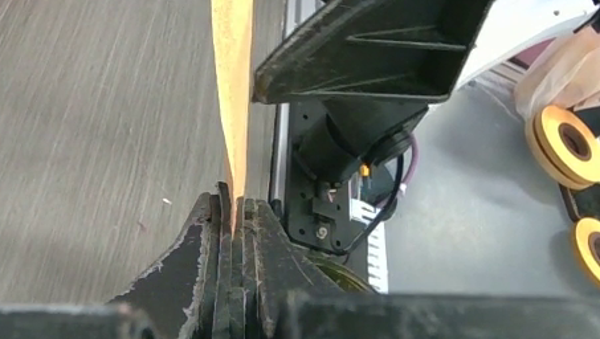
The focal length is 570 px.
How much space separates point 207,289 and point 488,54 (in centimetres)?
46.8

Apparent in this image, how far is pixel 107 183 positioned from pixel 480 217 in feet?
1.47

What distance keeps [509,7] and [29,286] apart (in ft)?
1.49

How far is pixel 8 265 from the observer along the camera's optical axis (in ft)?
1.32

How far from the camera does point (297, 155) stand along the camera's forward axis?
22.97 inches

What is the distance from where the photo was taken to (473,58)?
1.658 feet

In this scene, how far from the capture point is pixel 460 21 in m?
0.21

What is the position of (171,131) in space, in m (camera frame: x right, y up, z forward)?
(-0.123, 0.036, 0.537)

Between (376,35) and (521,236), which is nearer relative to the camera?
(376,35)

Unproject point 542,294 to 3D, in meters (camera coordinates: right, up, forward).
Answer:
(0.278, -0.143, 0.699)

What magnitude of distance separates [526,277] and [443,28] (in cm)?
55.3

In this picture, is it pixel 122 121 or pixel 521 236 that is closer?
pixel 122 121

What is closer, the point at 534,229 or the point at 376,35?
the point at 376,35

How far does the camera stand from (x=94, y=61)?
1.735 feet

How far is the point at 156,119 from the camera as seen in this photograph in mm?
535

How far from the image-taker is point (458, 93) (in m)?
0.83

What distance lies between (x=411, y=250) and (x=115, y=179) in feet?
1.04

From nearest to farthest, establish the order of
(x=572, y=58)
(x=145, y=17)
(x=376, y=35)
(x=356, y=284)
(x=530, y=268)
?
(x=376, y=35) < (x=356, y=284) < (x=145, y=17) < (x=530, y=268) < (x=572, y=58)

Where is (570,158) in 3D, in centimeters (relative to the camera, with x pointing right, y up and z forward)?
(36.2, 1.7, 80.8)

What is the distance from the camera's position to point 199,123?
560 millimetres

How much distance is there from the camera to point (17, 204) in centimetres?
42.6

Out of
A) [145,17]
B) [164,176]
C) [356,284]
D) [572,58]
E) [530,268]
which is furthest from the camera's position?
[572,58]

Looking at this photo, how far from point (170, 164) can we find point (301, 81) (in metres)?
0.34
